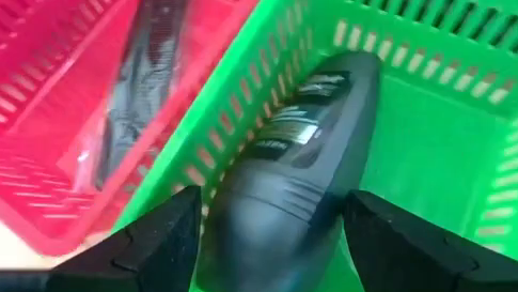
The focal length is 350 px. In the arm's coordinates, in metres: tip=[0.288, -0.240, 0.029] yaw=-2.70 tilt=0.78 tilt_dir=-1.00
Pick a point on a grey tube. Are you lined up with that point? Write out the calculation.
Grey tube: pixel (293, 187)
Spot straight below the gripper: (272, 198)
Offset right in the picture ≈ 0.006 m
Offset up in the picture ≈ 0.001 m
Picture right, in the arm's axes = (cos(yaw), sin(yaw)) = (cos(-2.70), sin(-2.70)) = (-0.904, -0.427)
Picture up, in the arm's axes = (-sin(yaw), cos(yaw)) = (0.427, -0.904)
Move = offset right × picture right + offset up × picture up = 0.006 × (-0.904, -0.427) + 0.001 × (0.427, -0.904) = (-0.005, -0.003) m
Target = tip + move = (0.288, -0.240) + (-0.005, -0.003) = (0.283, -0.243) m
Length of the move = √((-0.005)² + (-0.003)²) = 0.006 m
Lined up (within 0.02 m)? 0.006 < 0.02, so yes
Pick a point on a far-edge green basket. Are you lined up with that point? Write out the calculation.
Far-edge green basket: pixel (453, 96)
Spot straight below the gripper: (272, 198)
Offset right in the picture ≈ 0.079 m
Offset up in the picture ≈ 0.051 m
Picture right, in the arm's axes = (cos(yaw), sin(yaw)) = (cos(-2.70), sin(-2.70)) = (-0.904, -0.427)
Picture up, in the arm's axes = (-sin(yaw), cos(yaw)) = (0.427, -0.904)
Move = offset right × picture right + offset up × picture up = 0.079 × (-0.904, -0.427) + 0.051 × (0.427, -0.904) = (-0.050, -0.080) m
Target = tip + move = (0.288, -0.240) + (-0.050, -0.080) = (0.238, -0.320) m
Length of the move = √((-0.050)² + (-0.080)²) = 0.094 m
Lined up (within 0.02 m)? 0.094 ≥ 0.02, so no
